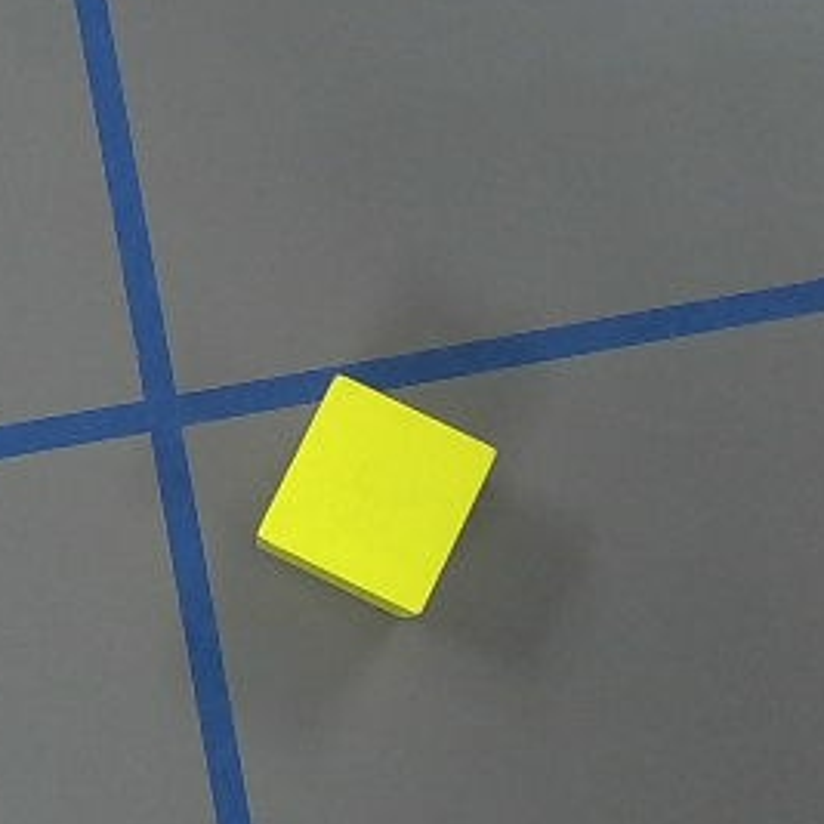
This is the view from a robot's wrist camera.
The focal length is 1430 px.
**Question:** Grasp planning: width of the yellow block?
A) 0.050 meters
B) 0.224 meters
C) 0.105 meters
D) 0.023 meters
**Answer:** A) 0.050 meters

